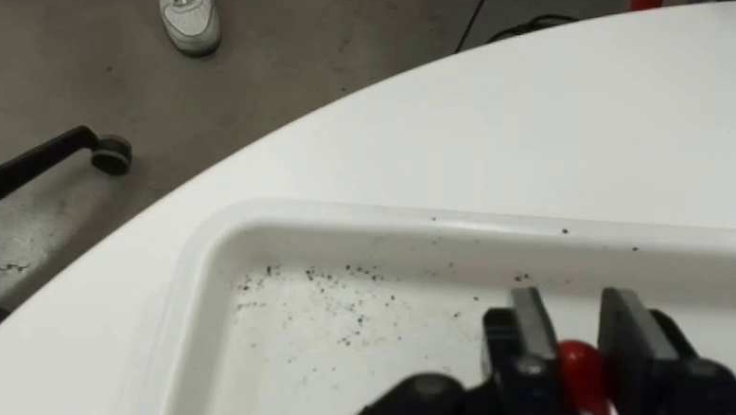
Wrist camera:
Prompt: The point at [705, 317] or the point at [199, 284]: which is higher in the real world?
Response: The point at [199, 284]

